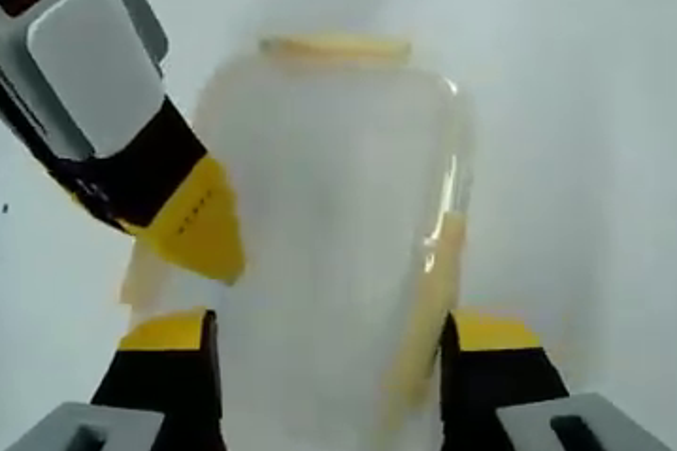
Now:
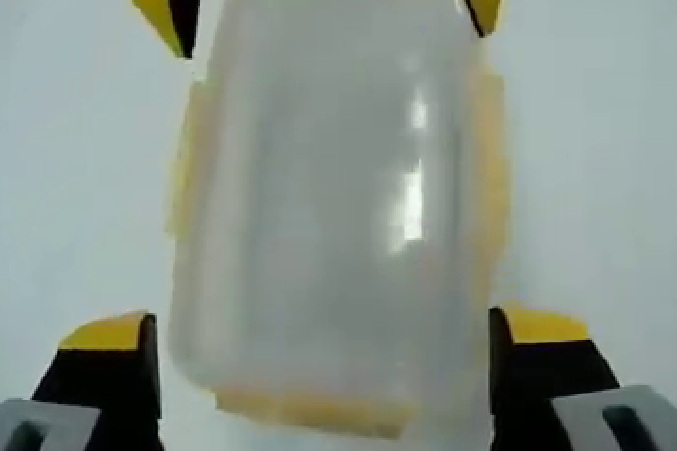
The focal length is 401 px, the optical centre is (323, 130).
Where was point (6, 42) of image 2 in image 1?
hidden
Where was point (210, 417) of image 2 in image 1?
hidden
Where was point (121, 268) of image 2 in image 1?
[114, 299]
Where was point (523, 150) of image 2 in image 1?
[516, 264]
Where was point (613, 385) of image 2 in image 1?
on the gripper
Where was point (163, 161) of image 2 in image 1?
hidden
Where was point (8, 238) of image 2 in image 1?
[26, 244]
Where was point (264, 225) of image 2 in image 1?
[241, 292]
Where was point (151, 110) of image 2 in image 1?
hidden
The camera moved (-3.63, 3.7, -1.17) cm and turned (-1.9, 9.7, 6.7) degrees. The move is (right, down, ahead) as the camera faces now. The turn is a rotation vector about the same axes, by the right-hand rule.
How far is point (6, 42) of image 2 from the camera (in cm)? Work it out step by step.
In image 1: hidden, so can't triangulate
Estimated depth: about 32.5 cm
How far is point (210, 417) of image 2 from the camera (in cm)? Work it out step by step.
In image 1: hidden, so can't triangulate
Estimated depth: about 17.1 cm
